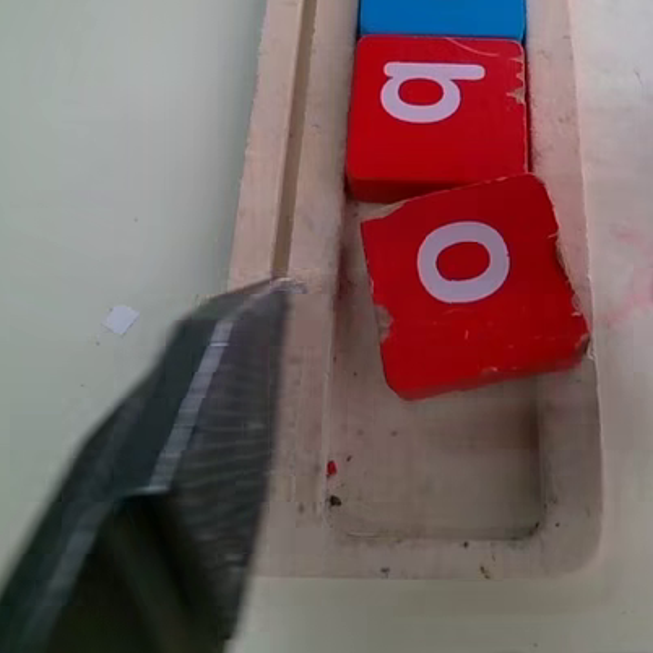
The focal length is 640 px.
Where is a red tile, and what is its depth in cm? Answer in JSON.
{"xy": [470, 285], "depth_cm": 10.0}
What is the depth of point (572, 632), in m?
0.091
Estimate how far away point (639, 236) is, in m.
0.116
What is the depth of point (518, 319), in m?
0.098
